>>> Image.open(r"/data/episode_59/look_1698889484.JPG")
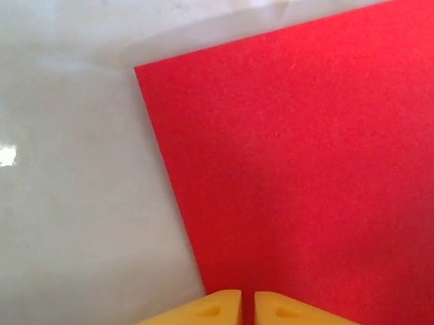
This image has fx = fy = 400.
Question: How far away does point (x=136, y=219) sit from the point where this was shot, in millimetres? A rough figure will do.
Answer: It's about 85 mm away.

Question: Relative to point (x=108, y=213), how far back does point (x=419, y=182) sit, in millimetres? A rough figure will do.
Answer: Just about 23 mm.

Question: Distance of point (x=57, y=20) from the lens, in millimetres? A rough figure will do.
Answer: 76 mm or so.

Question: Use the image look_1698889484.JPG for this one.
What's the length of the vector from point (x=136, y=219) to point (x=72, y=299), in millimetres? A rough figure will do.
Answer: It comes to 21 mm.

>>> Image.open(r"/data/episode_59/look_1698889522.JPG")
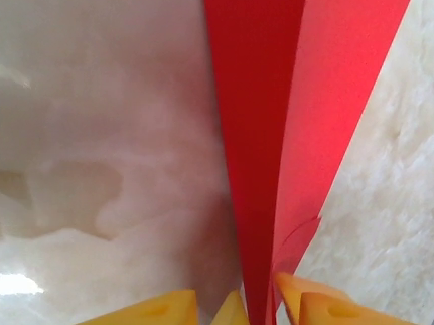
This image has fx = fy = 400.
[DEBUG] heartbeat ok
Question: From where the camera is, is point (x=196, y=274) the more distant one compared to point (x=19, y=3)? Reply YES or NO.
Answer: YES

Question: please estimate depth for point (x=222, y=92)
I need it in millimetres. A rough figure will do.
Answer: That's 146 mm.

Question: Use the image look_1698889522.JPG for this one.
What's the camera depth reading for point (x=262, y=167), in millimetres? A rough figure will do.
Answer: 153 mm from the camera.

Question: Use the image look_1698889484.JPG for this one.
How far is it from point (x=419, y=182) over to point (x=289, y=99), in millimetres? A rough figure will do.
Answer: Roughly 47 mm in a straight line.

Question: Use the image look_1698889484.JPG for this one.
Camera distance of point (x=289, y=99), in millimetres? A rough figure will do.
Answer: Point (x=289, y=99) sits about 91 mm away.

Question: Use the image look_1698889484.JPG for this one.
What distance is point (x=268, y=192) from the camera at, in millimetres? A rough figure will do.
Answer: Roughly 93 mm from the viewpoint.

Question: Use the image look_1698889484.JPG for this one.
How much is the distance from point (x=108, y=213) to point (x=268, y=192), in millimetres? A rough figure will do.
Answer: The distance is about 36 mm.

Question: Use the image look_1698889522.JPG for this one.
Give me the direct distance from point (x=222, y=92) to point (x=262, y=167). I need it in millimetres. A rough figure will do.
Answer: It's about 33 mm.

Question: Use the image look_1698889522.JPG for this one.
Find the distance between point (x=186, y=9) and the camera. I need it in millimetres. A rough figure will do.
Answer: Maybe 129 mm.

